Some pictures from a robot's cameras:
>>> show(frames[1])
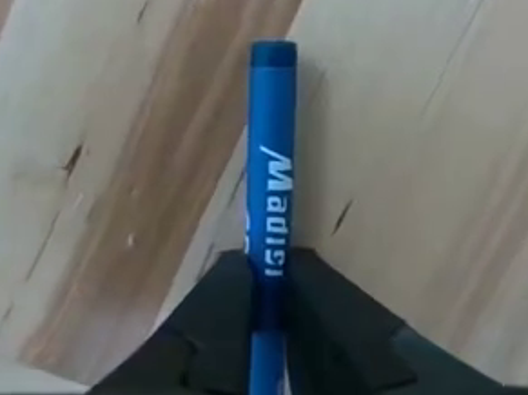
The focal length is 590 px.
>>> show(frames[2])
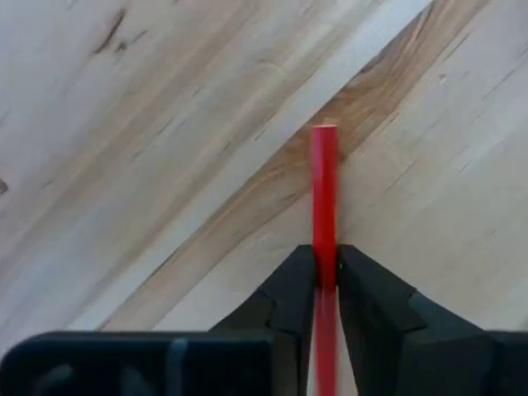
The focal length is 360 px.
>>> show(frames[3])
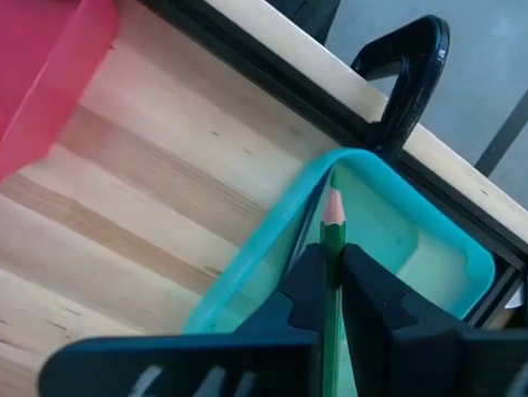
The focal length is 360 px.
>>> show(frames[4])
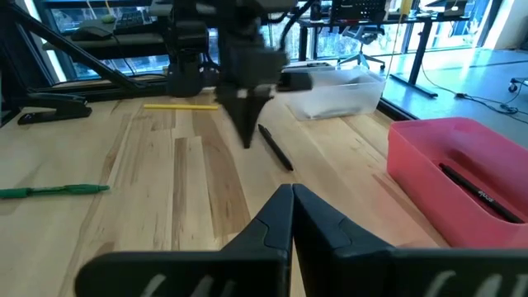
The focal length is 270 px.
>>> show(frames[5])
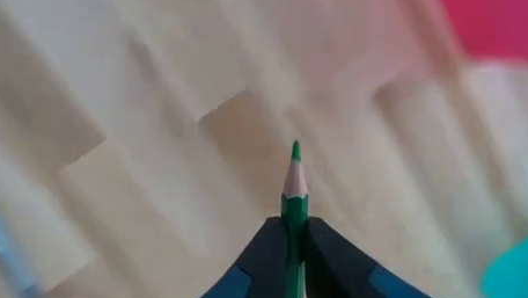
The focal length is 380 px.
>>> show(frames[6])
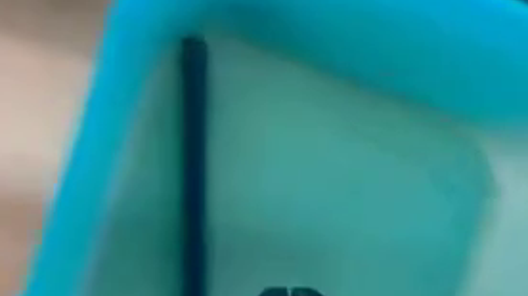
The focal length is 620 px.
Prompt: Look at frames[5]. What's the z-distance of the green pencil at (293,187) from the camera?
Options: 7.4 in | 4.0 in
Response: 4.0 in

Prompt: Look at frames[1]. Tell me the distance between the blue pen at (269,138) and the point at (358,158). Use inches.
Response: 0.7 in

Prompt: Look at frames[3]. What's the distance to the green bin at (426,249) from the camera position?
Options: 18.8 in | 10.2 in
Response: 10.2 in

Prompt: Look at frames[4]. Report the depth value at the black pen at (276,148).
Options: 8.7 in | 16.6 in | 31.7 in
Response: 16.6 in

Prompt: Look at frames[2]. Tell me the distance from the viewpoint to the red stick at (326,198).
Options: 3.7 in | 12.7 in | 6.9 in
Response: 3.7 in

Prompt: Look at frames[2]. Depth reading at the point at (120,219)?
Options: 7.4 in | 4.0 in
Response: 4.0 in

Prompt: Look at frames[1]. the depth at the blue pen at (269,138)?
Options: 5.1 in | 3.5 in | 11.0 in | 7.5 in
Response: 3.5 in

